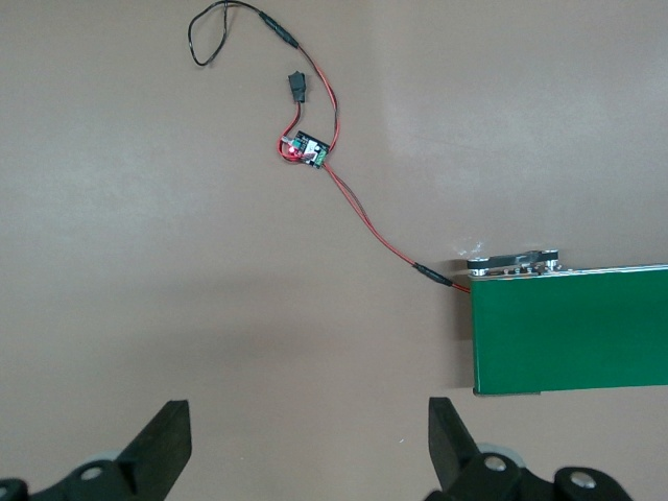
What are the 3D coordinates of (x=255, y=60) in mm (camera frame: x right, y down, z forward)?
(-113, -268, 553)

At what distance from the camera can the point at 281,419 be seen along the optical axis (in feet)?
2.020

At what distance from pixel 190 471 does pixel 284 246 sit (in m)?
0.391

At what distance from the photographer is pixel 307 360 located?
602 mm

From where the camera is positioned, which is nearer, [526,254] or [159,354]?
[526,254]

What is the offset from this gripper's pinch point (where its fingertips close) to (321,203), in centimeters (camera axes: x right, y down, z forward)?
(-1.1, -13.6, 40.8)

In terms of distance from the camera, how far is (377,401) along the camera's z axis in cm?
60.2

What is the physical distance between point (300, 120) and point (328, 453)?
496mm

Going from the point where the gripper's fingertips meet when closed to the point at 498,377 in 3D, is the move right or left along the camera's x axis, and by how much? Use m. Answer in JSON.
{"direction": "right", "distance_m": 0.216}

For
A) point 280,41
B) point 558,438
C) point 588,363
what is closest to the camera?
point 588,363

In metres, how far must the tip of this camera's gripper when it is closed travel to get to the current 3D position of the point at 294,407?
0.482

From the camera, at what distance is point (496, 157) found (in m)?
0.549

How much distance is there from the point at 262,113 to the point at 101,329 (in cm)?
40.8

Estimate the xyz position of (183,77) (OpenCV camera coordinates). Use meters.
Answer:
(-0.216, -0.248, 0.562)

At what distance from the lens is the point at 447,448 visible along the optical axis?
4.82 inches

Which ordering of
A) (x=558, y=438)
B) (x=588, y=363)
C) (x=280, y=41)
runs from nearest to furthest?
(x=588, y=363), (x=280, y=41), (x=558, y=438)

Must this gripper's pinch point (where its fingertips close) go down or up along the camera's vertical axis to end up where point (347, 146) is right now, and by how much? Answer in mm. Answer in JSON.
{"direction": "up", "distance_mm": 212}

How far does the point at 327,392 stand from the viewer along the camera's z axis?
1.987 ft

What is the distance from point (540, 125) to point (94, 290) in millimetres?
685

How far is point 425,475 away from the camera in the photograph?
0.611 metres

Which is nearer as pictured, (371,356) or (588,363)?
(588,363)

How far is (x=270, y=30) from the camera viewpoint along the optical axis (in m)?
0.547

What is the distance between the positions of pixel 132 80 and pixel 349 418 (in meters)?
0.582

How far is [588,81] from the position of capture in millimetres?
529

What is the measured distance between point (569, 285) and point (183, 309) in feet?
1.736

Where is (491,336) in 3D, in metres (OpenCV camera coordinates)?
(0.194, 0.103, 0.510)

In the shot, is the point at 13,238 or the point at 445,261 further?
the point at 13,238
